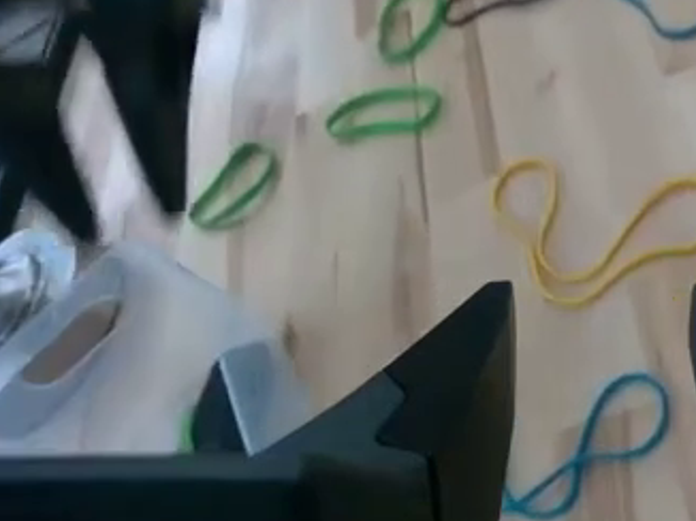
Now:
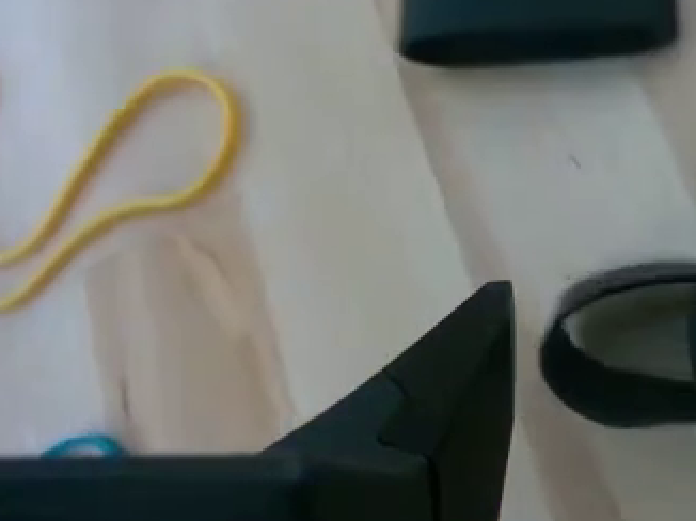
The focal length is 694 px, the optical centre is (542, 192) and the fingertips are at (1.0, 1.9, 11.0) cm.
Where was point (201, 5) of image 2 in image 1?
out of view
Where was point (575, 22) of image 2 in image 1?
out of view
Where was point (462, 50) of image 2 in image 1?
out of view
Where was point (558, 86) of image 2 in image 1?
out of view
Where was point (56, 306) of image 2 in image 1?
[611, 305]
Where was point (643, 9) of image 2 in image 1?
out of view
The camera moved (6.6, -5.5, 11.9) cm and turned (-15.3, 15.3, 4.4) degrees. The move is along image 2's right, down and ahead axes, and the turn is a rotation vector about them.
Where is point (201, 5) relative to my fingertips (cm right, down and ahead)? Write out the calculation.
Match in image 1: out of view, so can't triangulate
Depth ≈ 16.8 cm
Right of the camera = (x - centre x) × depth / focal length = (201 - 542) × 16.8 / 694 = -8.3 cm
Down from the camera = (y - centre y) × depth / focal length = (5 - 192) × 16.8 / 694 = -4.5 cm
Offset = (right, down, depth) - fingertips = (-8.3, -4.5, 16.8) - (1.0, 1.9, 11.0) = (-9.3, -6.4, 5.8) cm
Between the fingers? no
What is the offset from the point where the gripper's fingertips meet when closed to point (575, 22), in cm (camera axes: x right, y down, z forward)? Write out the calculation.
Match in image 1: out of view, so can't triangulate
Depth ≈ 12.9 cm
Right of the camera = (x - centre x) × depth / focal length = (575 - 542) × 12.9 / 694 = 0.6 cm
Down from the camera = (y - centre y) × depth / focal length = (22 - 192) × 12.9 / 694 = -3.2 cm
Offset = (right, down, depth) - fingertips = (0.6, -3.2, 12.9) - (1.0, 1.9, 11.0) = (-0.4, -5.1, 1.9) cm
Between the fingers? no
